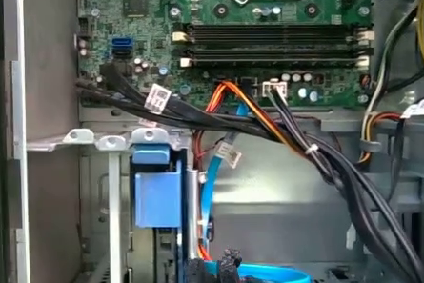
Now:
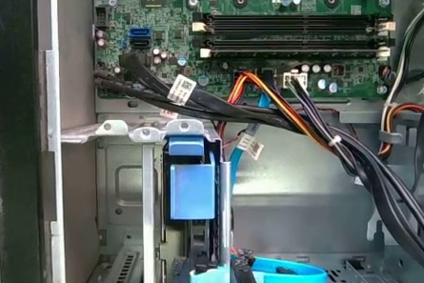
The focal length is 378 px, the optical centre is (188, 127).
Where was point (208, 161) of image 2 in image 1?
[174, 169]
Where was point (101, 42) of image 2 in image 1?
[83, 52]
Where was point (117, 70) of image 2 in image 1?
[99, 79]
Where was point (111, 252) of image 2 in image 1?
[94, 261]
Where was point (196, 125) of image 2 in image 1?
[161, 133]
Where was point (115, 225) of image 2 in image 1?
[98, 233]
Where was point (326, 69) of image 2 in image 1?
[306, 77]
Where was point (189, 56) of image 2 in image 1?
[171, 65]
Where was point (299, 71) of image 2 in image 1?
[279, 80]
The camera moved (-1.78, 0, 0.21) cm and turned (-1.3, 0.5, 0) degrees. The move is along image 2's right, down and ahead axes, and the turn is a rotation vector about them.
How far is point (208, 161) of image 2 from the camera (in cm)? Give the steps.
In image 1: (174, 169)
Lens distortion: small
Without the rotation = (174, 169) rotated by (1.3, -0.5, 0) degrees = (171, 160)
Shift in x = 171 - 208 = -37 px
Pixels from centre = 171 - 188 = -17 px
Depth = (focal length * move right - pixels from centre * move ahead) / shift = (378 * (-1.78) - (-17) * 0.21) / (-37) = (-672.84 - (-3.57)) / (-37) = -669.27 / (-37) = 18.1 cm
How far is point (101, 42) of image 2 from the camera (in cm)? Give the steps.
In image 1: (83, 52)
Lens distortion: small
Without the rotation = (83, 52) rotated by (1.3, -0.5, 0) degrees = (79, 43)
Shift in x = 79 - 101 = -22 px
Pixels from centre = 79 - 188 = -109 px
Depth = (focal length * move right - pixels from centre * move ahead) / shift = (378 * (-1.78) - (-109) * 0.21) / (-22) = (-672.84 - (-22.89)) / (-22) = -649.95 / (-22) = 29.5 cm
